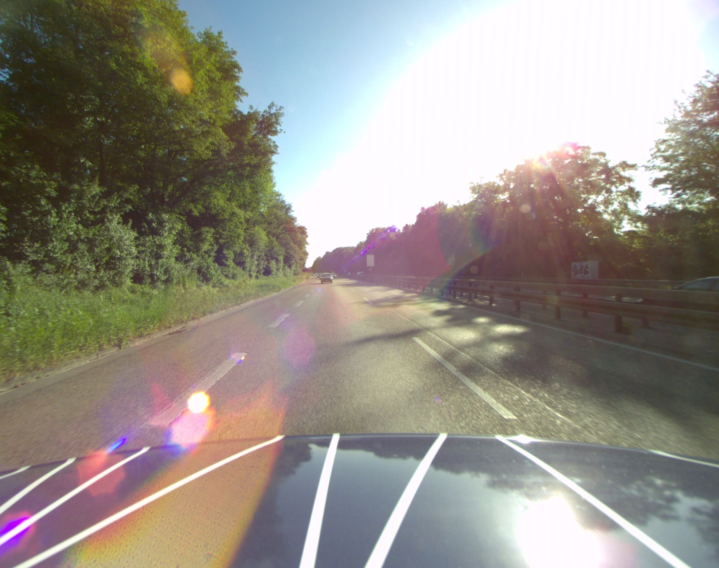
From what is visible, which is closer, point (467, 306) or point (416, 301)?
point (467, 306)

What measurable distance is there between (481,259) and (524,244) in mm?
15485

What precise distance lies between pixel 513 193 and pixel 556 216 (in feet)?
14.9

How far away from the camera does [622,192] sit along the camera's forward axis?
3081cm

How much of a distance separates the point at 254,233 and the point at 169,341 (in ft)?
95.5

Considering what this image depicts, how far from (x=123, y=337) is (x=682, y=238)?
1253 inches

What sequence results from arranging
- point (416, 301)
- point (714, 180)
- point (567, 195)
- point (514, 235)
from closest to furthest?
point (416, 301) < point (714, 180) < point (567, 195) < point (514, 235)

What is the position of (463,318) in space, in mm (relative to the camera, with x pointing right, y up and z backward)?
(3412, -1142, -10898)

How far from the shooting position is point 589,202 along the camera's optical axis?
32799 millimetres

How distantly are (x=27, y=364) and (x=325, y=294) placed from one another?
1873 centimetres

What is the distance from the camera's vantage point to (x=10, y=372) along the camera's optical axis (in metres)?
4.60

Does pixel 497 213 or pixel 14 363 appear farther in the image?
pixel 497 213

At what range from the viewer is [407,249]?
75043 mm

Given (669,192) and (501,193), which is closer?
(669,192)

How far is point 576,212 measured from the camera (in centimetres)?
3069

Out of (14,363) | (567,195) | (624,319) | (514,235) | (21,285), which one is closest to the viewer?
(14,363)

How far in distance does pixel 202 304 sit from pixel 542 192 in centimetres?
3053

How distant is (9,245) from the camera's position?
30.8 ft

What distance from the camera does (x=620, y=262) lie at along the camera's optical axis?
3661cm

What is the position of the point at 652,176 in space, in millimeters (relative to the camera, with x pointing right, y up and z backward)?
(18498, 6876, -21467)

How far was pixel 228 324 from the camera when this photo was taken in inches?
422

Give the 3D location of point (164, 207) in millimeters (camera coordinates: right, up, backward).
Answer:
(-12376, 4838, -18967)

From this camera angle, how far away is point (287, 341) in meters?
7.82
